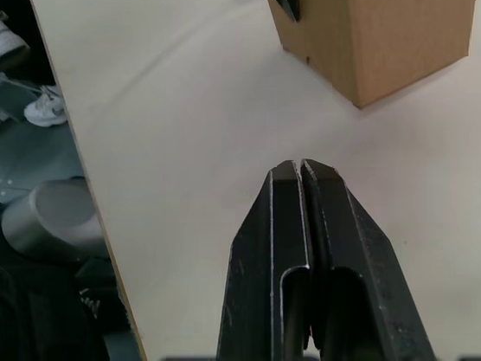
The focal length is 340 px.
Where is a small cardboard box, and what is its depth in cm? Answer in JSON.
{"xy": [385, 16], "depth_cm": 14.8}
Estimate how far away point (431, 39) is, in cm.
16.9
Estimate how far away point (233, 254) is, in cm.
6.6
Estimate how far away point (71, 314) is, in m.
0.280
